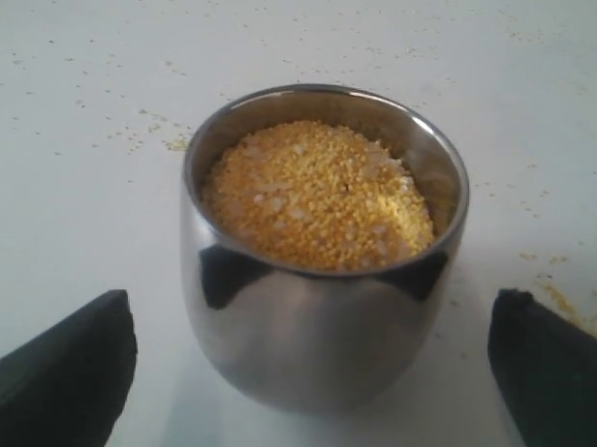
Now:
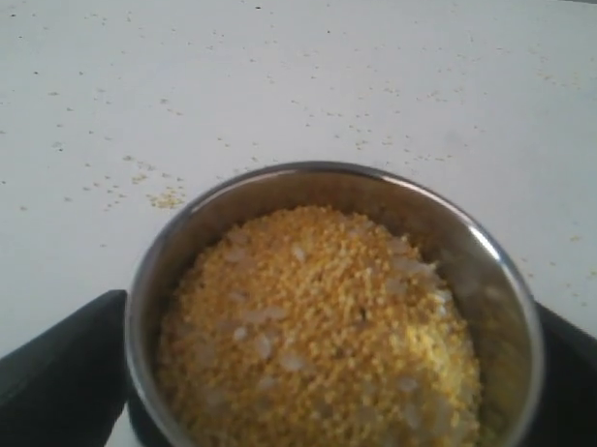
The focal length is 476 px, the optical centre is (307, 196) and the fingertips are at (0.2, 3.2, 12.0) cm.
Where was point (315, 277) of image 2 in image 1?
[311, 163]
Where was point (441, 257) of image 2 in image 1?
[406, 156]
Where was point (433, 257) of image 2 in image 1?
[400, 156]
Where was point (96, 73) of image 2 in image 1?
[105, 40]
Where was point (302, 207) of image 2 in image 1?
[298, 121]
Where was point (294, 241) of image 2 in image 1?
[293, 142]
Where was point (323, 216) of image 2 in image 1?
[314, 126]
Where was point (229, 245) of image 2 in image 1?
[245, 146]
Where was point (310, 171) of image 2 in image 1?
[304, 91]
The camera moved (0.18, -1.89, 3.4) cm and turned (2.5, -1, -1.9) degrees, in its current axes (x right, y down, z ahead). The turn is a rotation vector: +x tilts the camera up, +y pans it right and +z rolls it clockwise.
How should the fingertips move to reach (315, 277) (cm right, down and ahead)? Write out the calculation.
In image 1: (311, 163)
Lens distortion: small
With the camera's turn undone = (311, 163) rotated by (-2.5, 1, 1.9) degrees = (320, 184)
Disparity in y = 184 - 277 = -93 px
Pixels from centre = 184 - 196 = -12 px
Depth = (focal length * move down - pixels from centre * move ahead) / disparity = (476 * (-1.89) - (-12) * 3.4) / (-93) = (-899.64 - (-40.8)) / (-93) = -858.84 / (-93) = 9.2 cm
Right of the camera = (x - centre x) * depth / focal length = (315 - 307) * 9.2 / 476 = 0.2 cm
Down from the camera = (y - centre y) * depth / focal length = (277 - 196) * 9.2 / 476 = 1.6 cm
From the fingertips = (right, down, depth) - fingertips = (0.2, 1.6, 9.2) - (0.2, 3.2, 12.0) = (0.0, -1.6, -2.8) cm
Would the fingertips close on that exact spot? no
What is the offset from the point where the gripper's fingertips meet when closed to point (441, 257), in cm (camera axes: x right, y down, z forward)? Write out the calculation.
In image 1: (406, 156)
Lens distortion: small
With the camera's turn undone = (406, 156) rotated by (-2.5, 1, 1.9) degrees = (415, 180)
Disparity in y = 180 - 257 = -77 px
Pixels from centre = 180 - 196 = -16 px
Depth = (focal length * move down - pixels from centre * move ahead) / disparity = (476 * (-1.89) - (-16) * 3.4) / (-77) = (-899.64 - (-54.4)) / (-77) = -845.24 / (-77) = 11.0 cm
Right of the camera = (x - centre x) * depth / focal length = (441 - 307) * 11.0 / 476 = 3.1 cm
Down from the camera = (y - centre y) * depth / focal length = (257 - 196) * 11.0 / 476 = 1.4 cm
From the fingertips = (right, down, depth) - fingertips = (3.1, 1.4, 11.0) - (0.2, 3.2, 12.0) = (2.9, -1.8, -1.0) cm
Would the fingertips close on that exact spot? no
